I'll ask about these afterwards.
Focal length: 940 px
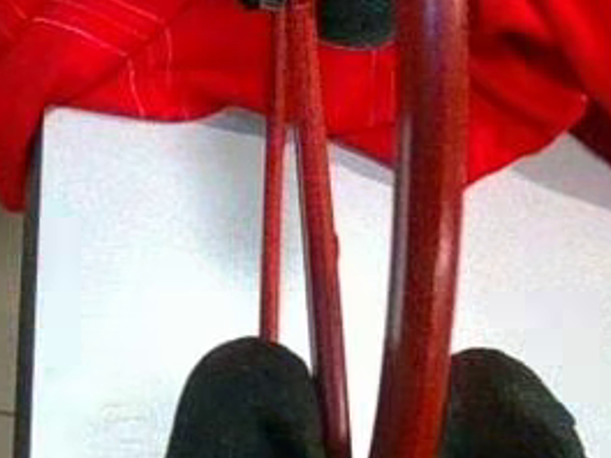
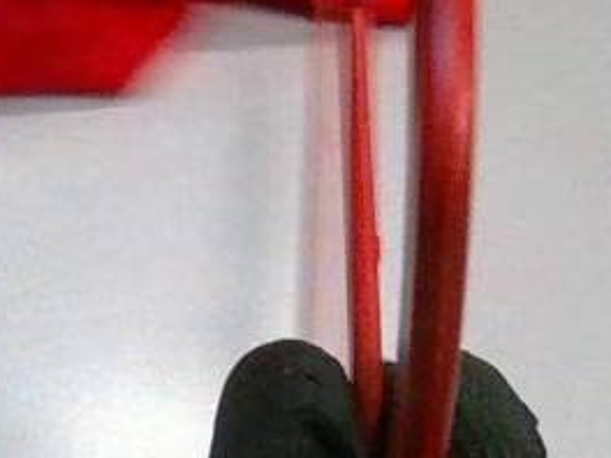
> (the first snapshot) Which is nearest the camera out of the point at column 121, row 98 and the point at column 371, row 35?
The point at column 371, row 35, I think.
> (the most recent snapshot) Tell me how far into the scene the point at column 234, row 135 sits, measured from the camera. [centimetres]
Looks like 37.5 cm.
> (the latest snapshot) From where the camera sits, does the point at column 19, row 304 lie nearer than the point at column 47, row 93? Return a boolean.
true
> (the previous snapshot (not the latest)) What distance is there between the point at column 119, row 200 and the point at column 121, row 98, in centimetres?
I'd say 3.6 cm.
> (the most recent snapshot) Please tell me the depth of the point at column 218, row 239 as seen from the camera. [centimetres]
Depth: 32.4 cm.
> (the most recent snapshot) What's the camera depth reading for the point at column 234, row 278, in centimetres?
It's 31.1 cm away.
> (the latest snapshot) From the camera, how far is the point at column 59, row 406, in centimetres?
25.3 cm, roughly.
